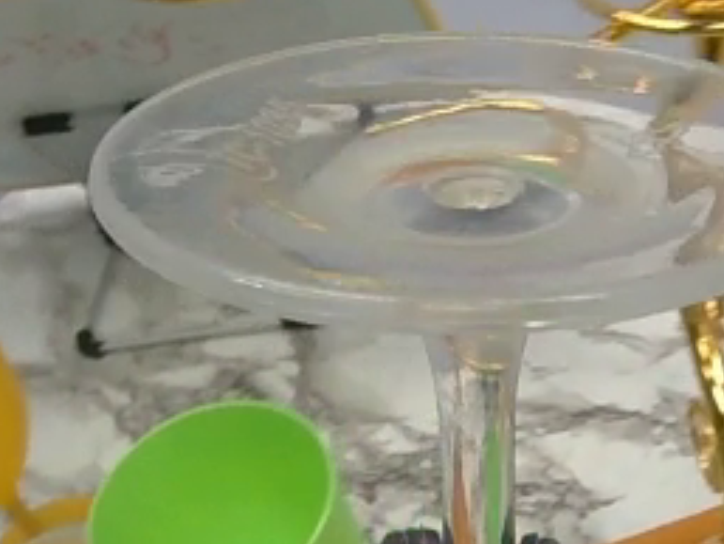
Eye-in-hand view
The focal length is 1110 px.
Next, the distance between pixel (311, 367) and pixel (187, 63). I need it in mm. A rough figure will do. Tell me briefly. Roughly 173 mm.
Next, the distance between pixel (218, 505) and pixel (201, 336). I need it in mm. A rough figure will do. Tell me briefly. Roughly 284 mm.
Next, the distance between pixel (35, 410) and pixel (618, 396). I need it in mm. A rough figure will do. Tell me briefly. Roughly 337 mm.
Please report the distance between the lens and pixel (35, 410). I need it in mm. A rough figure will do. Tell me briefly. Its depth is about 666 mm.
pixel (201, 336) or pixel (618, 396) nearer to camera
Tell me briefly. Looks like pixel (618, 396).
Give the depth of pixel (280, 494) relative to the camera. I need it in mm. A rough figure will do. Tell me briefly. Approximately 398 mm.
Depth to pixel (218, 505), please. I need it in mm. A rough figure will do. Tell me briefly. About 399 mm.
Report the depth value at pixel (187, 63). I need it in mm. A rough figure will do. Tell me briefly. I'd estimate 579 mm.
